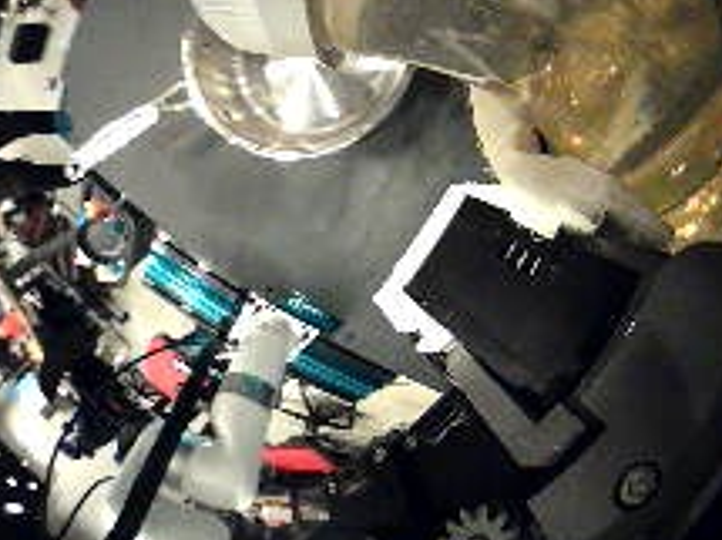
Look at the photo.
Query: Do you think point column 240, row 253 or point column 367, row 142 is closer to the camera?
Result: Point column 367, row 142.
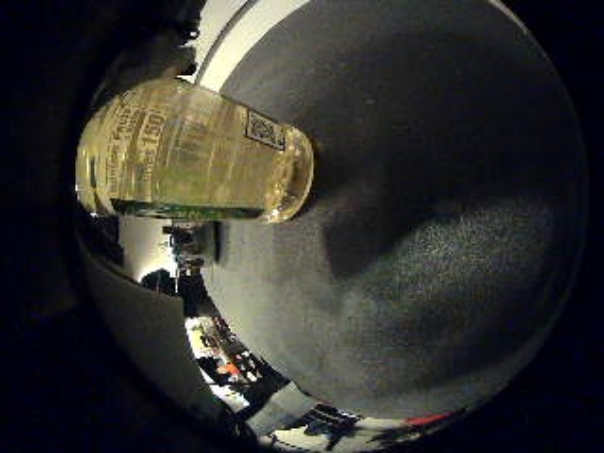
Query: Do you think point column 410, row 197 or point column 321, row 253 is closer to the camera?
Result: Point column 410, row 197.
